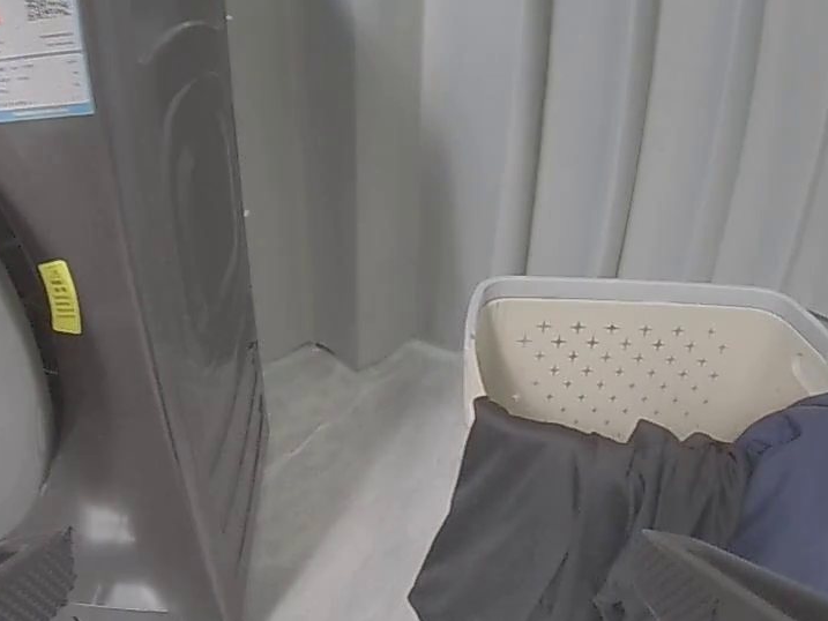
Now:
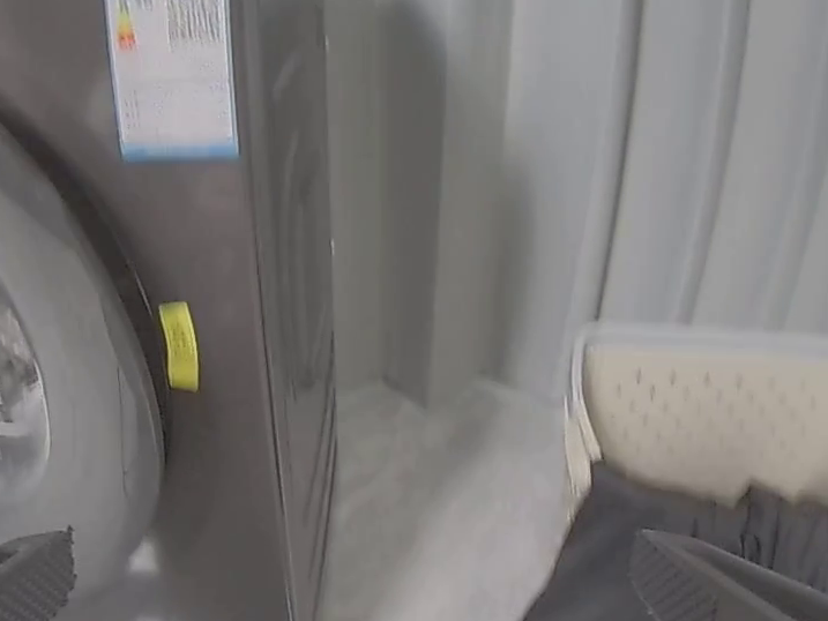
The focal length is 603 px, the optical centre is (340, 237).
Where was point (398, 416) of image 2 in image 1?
[331, 377]
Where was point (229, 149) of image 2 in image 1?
[86, 114]
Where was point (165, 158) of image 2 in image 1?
[31, 126]
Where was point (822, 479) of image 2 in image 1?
[729, 421]
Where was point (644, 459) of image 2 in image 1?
[550, 405]
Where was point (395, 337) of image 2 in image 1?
[324, 301]
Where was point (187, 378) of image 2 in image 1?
[71, 329]
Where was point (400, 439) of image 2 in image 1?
[332, 399]
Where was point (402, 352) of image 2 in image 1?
[331, 315]
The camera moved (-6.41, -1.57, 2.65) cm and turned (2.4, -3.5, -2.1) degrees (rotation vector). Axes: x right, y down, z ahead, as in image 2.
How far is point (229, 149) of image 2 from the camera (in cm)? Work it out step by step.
In image 1: (86, 114)
Lens distortion: too large to triangulate
Depth by eye ≈ 31.3 cm
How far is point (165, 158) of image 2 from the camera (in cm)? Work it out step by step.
In image 1: (31, 126)
Lens distortion: too large to triangulate
Depth by eye ≈ 31.7 cm
